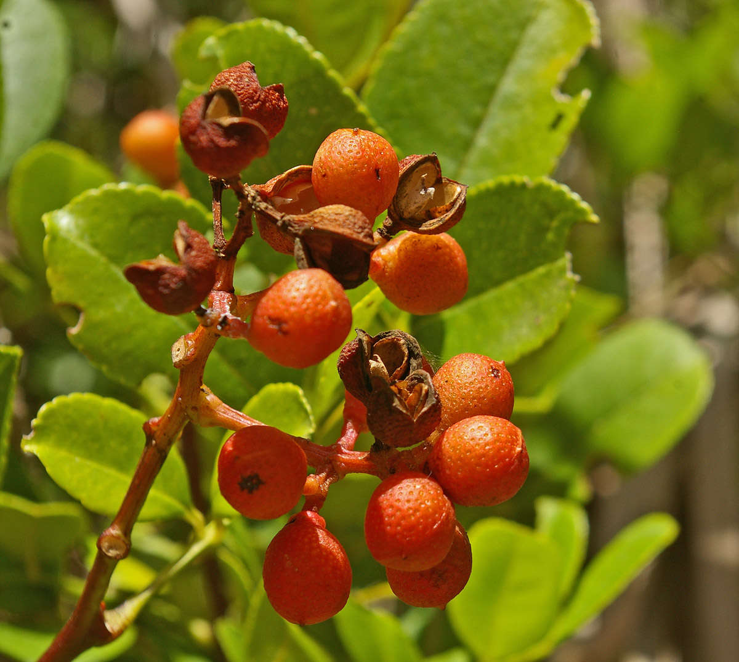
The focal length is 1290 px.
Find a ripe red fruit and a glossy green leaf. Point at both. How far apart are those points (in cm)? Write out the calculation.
Ripe red fruit: at (306, 571), depth ≈ 7.2 cm
Glossy green leaf: at (119, 303), depth ≈ 9.3 cm
Gap across the image ≈ 2.1 cm
Depth gap = 9.3 - 7.2 = 2.1 cm
Distance = √(gap across the image² + depth gap²) = √(2.1² + 2.1²) = 3.0 cm
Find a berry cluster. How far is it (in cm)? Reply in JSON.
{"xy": [373, 372], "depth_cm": 7.1}
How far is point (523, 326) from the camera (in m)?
0.09
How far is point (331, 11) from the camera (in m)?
0.12
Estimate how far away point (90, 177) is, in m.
0.12
